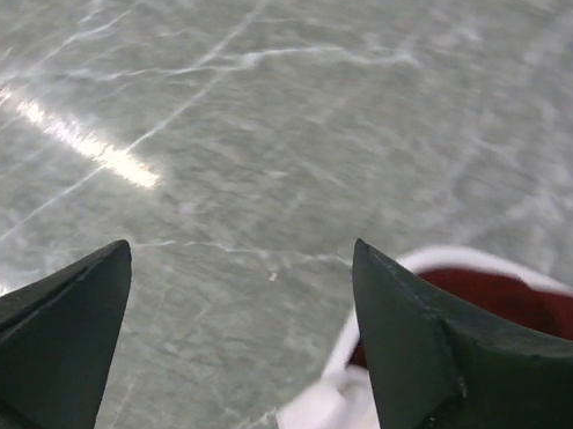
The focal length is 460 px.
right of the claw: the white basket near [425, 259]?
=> Yes
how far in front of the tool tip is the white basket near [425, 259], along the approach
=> 74 millimeters
